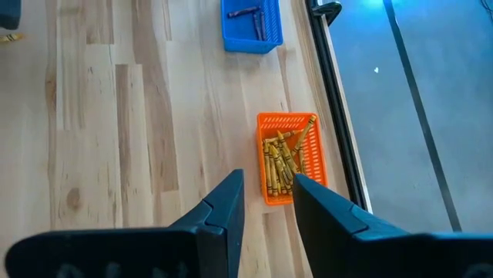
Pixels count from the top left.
[INFO] the orange basket near [291, 157] left-right relation to gripper: right
[INFO] jaw tips to the orange basket near [291, 157] forward along the gripper's pointing direction (inches): 12.8
